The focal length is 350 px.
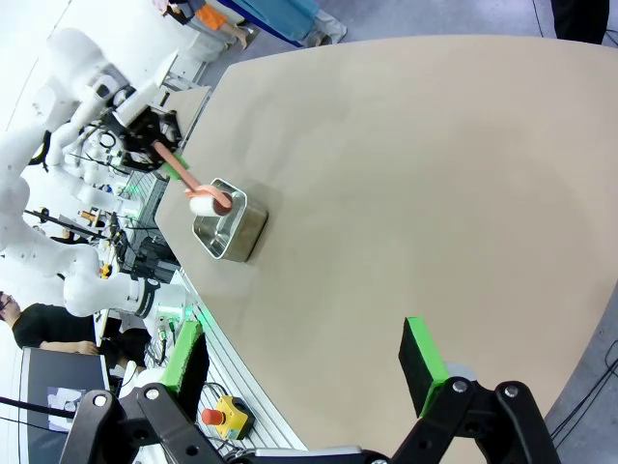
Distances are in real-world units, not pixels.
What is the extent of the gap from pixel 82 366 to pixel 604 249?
4.923ft

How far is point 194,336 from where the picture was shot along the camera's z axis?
0.123m

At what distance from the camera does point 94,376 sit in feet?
3.543

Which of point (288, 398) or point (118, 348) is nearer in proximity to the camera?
point (288, 398)

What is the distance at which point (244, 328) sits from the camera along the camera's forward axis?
0.570 meters

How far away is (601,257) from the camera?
9.28 inches

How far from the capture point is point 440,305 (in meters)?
0.344

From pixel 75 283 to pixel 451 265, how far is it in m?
0.918

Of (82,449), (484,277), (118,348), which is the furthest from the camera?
(118,348)

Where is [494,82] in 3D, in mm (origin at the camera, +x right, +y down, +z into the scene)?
(231, -195, 366)

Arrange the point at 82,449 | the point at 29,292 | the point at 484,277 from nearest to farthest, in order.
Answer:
1. the point at 82,449
2. the point at 484,277
3. the point at 29,292

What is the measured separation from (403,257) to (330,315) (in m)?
0.123

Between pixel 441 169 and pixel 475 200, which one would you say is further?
pixel 441 169

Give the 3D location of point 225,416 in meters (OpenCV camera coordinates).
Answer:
(-0.183, 0.383, 0.679)

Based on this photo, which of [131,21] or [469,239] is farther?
[131,21]

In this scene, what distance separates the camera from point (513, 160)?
0.328 meters

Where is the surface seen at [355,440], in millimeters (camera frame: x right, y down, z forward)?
(53, 233, 359)

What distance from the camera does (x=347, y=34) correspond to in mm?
2185

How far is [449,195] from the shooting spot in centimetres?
37.5

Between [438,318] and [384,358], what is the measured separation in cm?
7.8

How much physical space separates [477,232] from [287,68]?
2.093 feet

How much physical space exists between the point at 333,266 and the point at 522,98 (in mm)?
326

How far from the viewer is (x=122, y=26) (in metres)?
4.022
